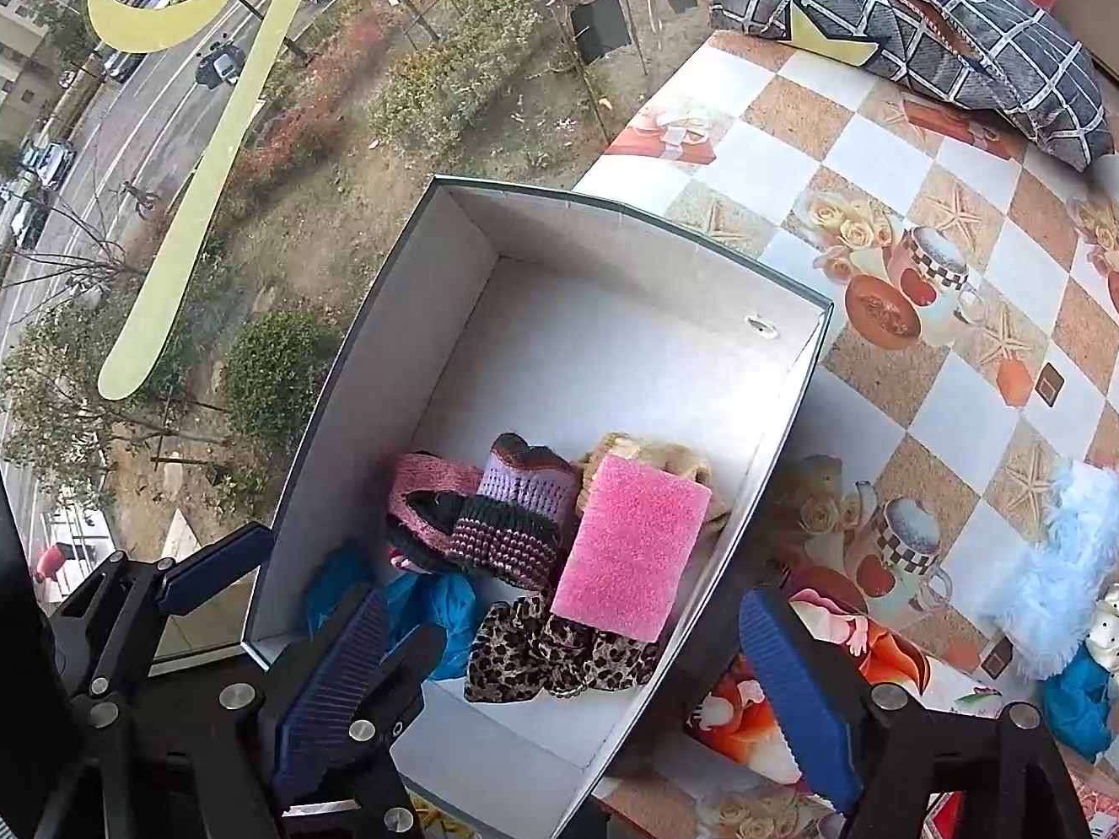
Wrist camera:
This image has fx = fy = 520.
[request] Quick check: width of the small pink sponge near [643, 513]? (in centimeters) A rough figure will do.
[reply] My estimate is 5 cm.
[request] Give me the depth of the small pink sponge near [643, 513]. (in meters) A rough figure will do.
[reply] About 0.22 m from the camera.
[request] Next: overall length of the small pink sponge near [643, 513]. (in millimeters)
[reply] Roughly 78 mm.
